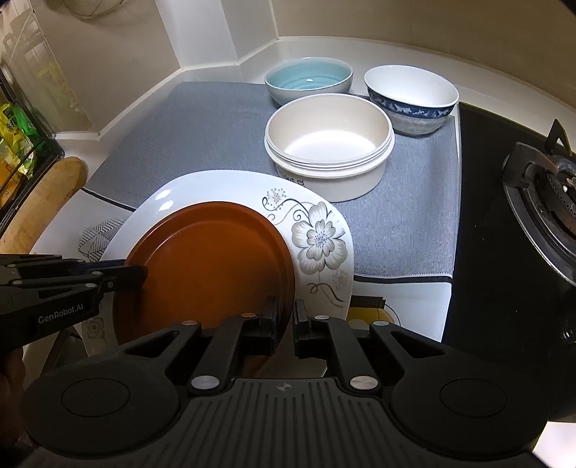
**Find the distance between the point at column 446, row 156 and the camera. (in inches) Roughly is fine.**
Approximately 9 in.

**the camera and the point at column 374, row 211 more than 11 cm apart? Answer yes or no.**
Yes

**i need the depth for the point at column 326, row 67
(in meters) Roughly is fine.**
0.34 m or so.

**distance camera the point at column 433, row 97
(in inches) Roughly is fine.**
The camera is 11 in from the point at column 433, row 97.

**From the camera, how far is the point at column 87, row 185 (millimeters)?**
The camera is 345 mm from the point at column 87, row 185.

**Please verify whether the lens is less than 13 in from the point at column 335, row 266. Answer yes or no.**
Yes

